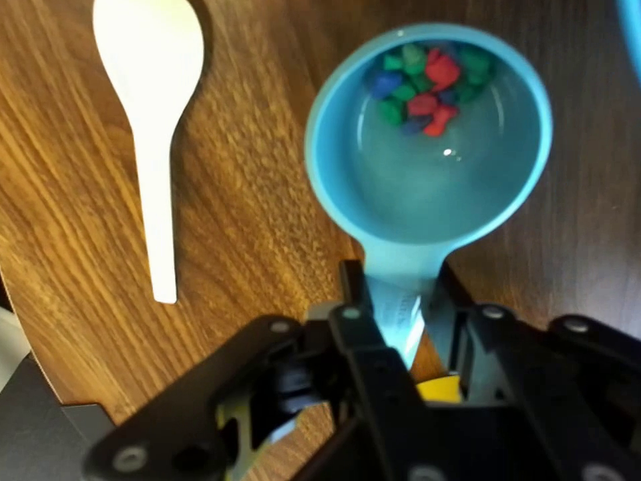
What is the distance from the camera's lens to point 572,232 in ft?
0.70

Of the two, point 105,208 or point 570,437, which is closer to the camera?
point 570,437

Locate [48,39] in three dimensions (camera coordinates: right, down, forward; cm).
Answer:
(-9.9, -7.3, 17.5)

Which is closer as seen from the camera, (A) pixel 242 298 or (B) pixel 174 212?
(B) pixel 174 212

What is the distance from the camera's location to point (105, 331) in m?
0.26

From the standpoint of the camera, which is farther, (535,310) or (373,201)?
(535,310)

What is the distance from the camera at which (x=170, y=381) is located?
0.28 m

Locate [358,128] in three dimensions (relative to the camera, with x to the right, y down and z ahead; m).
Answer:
(0.013, -0.038, 0.165)

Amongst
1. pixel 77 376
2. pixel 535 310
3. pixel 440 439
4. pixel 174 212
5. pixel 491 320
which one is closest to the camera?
pixel 440 439

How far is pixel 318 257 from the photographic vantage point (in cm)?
22.5

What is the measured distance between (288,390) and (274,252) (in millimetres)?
111

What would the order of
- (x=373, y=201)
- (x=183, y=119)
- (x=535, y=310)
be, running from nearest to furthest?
(x=373, y=201) < (x=183, y=119) < (x=535, y=310)

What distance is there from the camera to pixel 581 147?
7.53 inches

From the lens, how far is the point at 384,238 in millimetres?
154

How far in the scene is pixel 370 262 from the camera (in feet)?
0.51

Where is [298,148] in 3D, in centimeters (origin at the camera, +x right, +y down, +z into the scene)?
(-0.9, -3.7, 19.5)

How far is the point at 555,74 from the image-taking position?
0.578 ft

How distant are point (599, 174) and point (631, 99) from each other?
0.03m

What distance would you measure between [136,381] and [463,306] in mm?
216

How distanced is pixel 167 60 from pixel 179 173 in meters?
0.05

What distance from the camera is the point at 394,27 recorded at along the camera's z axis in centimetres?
16.9

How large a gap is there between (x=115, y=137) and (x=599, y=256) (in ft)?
0.70

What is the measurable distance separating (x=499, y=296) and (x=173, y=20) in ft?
0.60
